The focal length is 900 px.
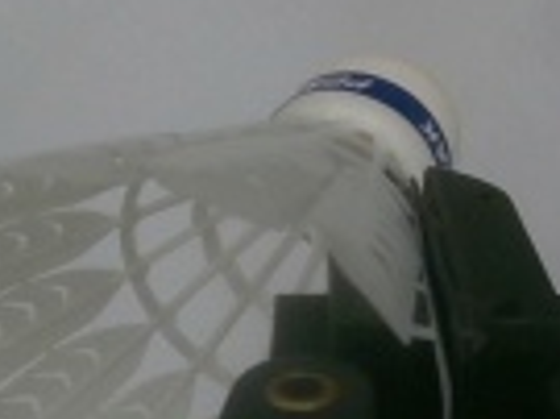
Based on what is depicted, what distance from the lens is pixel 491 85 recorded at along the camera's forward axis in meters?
0.374

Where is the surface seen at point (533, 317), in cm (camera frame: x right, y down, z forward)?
(2.3, 1.0, 7.9)

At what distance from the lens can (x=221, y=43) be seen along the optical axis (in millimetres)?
355

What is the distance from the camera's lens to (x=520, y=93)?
375 millimetres

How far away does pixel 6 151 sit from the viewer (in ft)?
1.041

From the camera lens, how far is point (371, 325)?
0.087 meters

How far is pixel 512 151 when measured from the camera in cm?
36.2

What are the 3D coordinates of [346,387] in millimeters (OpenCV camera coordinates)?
(6, 15, 74)

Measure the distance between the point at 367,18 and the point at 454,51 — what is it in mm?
40

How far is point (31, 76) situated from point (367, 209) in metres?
0.246

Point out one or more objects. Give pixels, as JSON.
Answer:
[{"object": "white shuttlecock", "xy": [130, 296]}]

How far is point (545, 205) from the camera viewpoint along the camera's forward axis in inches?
13.97

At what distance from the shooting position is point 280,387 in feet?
0.246
